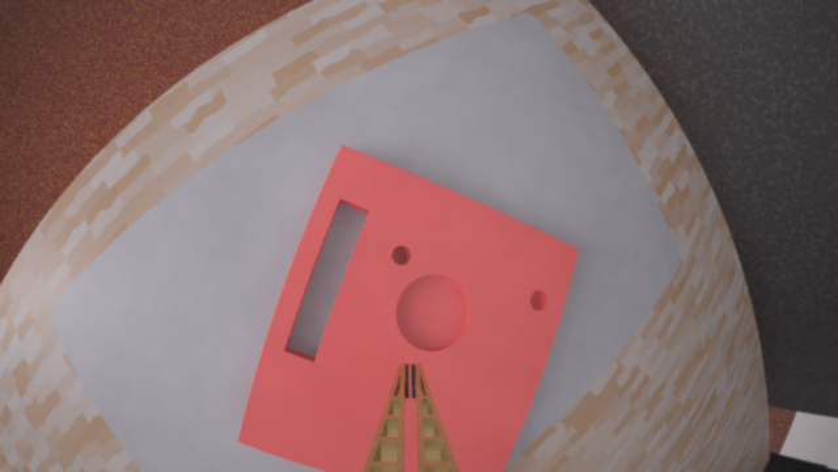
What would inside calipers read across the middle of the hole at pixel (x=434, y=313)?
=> Approximately 44 millimetres
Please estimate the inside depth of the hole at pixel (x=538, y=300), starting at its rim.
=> Approximately 7 millimetres
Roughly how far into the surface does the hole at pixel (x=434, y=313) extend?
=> Approximately 6 millimetres
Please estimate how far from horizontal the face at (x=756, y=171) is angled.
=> Approximately 90 degrees
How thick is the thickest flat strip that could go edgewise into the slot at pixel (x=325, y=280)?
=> Approximately 18 millimetres
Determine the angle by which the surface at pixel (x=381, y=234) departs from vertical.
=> Approximately 90 degrees
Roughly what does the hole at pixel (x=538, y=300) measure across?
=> Approximately 13 millimetres
